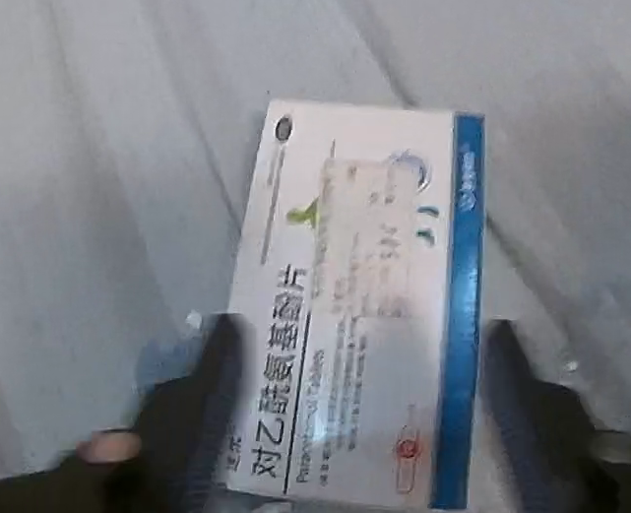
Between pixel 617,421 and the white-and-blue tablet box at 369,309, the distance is 0.087 m.
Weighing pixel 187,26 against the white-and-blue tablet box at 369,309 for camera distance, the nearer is the white-and-blue tablet box at 369,309.
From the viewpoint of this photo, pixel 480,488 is 0.165 m away.
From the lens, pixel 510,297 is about 0.185 m away.
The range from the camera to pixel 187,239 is 0.198 m.
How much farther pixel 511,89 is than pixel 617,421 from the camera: 0.044 m.
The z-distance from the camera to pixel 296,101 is 0.215 m.
